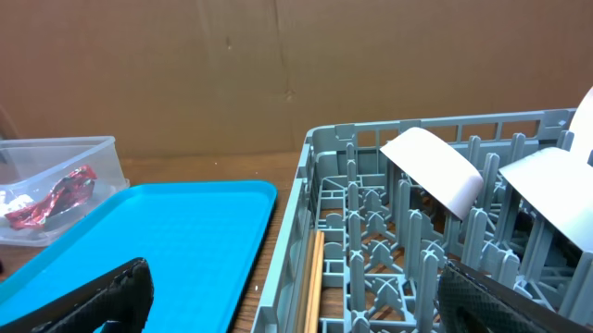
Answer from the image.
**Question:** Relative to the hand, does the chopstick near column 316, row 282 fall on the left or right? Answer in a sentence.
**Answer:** Horizontally, the chopstick near column 316, row 282 is offset from the gripper to the right.

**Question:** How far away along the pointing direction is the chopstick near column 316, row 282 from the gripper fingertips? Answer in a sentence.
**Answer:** Looking down the gripper's axis, the fingertips are behind the chopstick near column 316, row 282 by 5.6 in.

